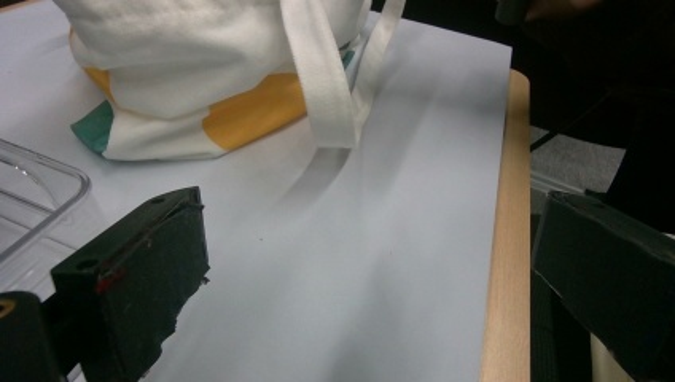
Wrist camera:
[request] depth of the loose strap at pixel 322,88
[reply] 17.5 centimeters
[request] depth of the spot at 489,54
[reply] 41.9 centimeters
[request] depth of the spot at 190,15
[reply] 17.3 centimeters
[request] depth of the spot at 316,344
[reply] 16.8 centimeters
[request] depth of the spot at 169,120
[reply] 21.2 centimeters
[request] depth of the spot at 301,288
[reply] 18.7 centimeters
